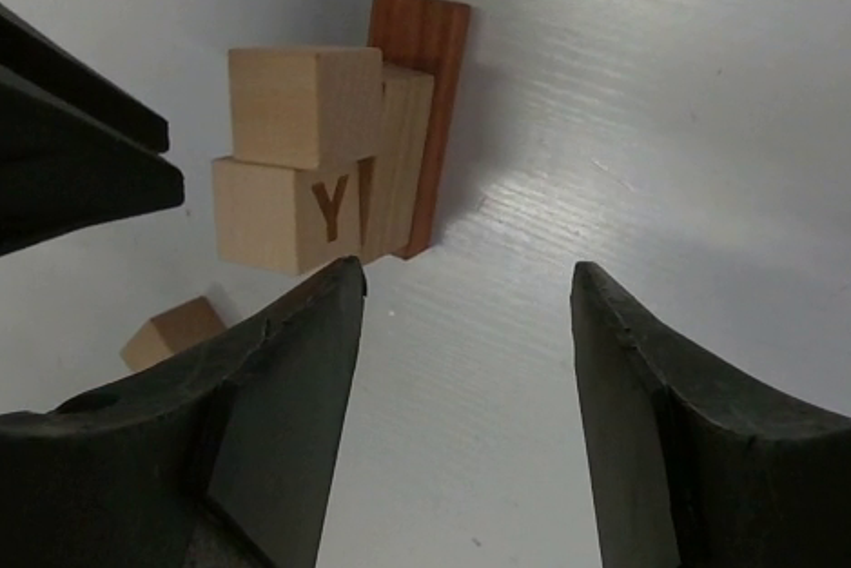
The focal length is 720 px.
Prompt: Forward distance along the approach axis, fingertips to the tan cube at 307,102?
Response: 50 mm.

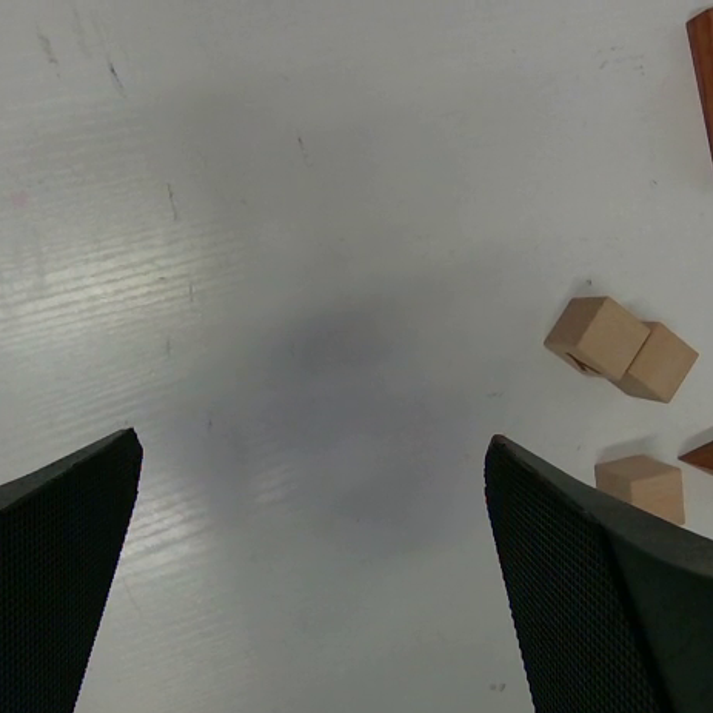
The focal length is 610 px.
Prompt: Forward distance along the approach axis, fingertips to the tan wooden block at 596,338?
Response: 114 mm.

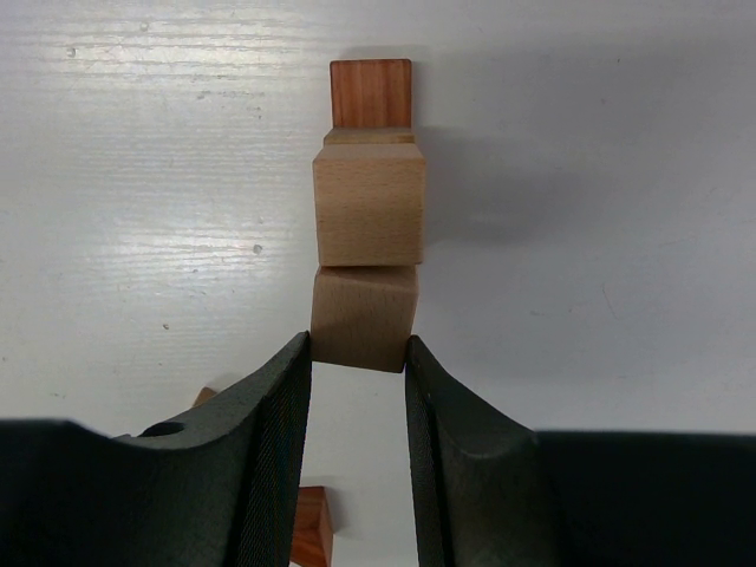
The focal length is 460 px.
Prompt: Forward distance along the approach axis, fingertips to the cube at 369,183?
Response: 18 mm.

